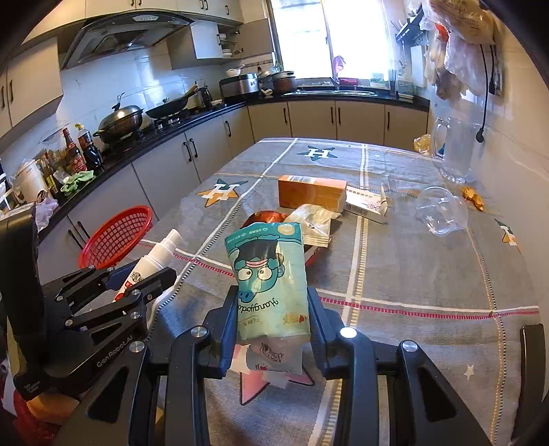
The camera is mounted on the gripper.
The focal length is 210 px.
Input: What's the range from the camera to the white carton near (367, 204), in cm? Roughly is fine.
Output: 30 cm
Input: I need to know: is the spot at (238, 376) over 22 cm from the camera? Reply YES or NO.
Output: NO
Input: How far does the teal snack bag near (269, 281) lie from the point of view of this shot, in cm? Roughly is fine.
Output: 11 cm
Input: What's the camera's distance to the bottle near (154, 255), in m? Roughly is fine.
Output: 0.17 m
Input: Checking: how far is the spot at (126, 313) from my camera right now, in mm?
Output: 118 mm
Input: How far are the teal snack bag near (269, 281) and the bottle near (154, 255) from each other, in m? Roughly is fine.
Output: 0.12 m
